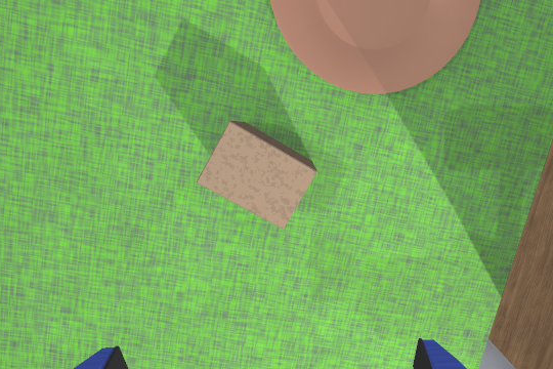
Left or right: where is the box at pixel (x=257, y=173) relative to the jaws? left
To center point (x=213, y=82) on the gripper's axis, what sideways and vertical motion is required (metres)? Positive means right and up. (-0.062, 0.057)
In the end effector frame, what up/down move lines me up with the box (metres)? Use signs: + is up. 0.016
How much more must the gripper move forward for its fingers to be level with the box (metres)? 0.119
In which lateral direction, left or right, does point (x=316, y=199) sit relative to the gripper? right
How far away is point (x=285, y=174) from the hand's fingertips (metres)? 0.121
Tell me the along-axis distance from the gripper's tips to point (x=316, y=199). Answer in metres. 0.177
